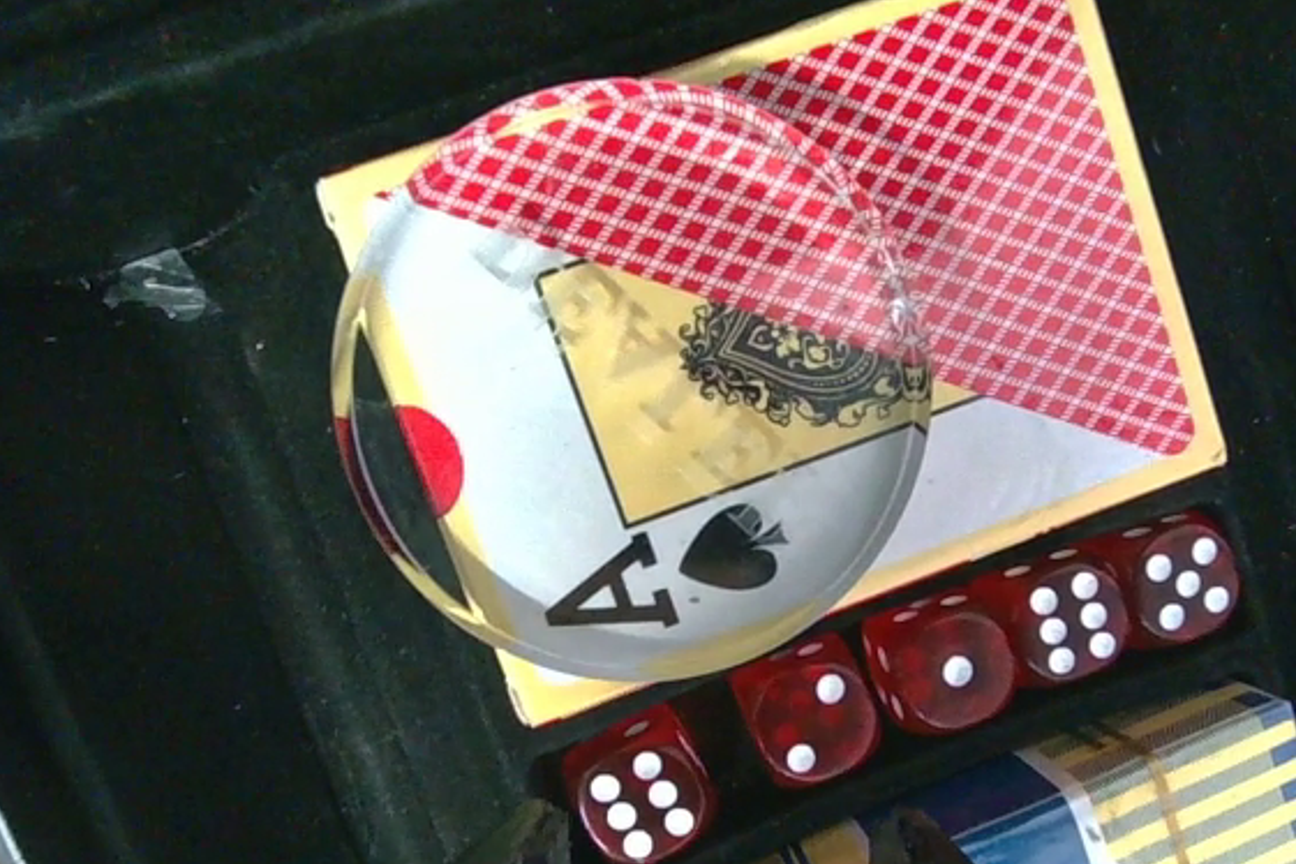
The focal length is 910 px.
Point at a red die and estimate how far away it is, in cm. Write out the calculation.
Position in the image: (802, 696)
Endpoints: (752, 735), (869, 691)
Size in pixels = √((869 - 752)² + (735 - 691)²) = 125 px
True size ≈ 1.6 cm
Depth = focal length · true size / size in pixels = 910 · 1.6 / 125 = 11.6 cm
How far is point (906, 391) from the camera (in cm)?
10.0
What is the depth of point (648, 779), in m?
0.11
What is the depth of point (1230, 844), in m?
0.12
